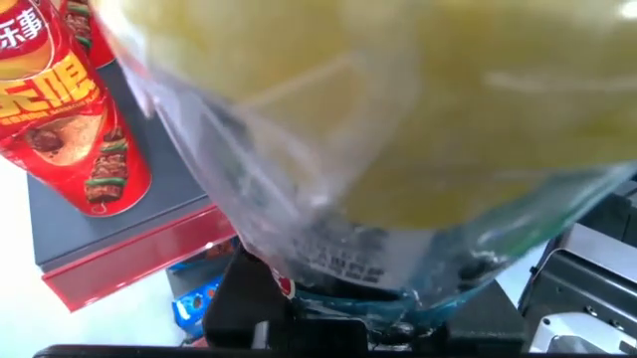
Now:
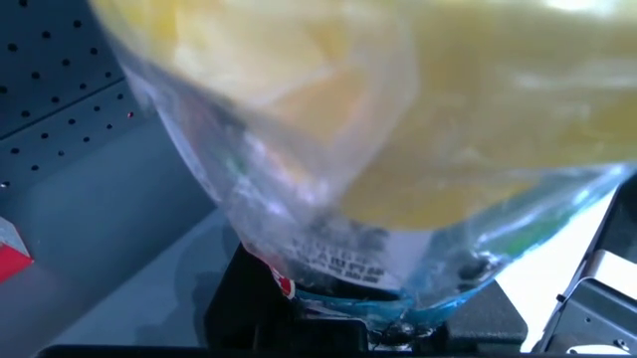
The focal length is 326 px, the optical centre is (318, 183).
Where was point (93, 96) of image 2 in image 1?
out of view
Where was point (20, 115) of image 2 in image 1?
out of view
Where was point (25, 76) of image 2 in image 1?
out of view
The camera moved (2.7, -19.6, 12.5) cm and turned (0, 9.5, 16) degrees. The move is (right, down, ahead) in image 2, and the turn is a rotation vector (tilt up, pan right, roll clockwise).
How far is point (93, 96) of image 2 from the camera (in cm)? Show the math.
In image 1: out of view, so can't triangulate
Depth by eye ≈ 30.0 cm
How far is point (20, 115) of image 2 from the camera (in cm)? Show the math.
In image 1: out of view, so can't triangulate
Depth by eye ≈ 26.8 cm
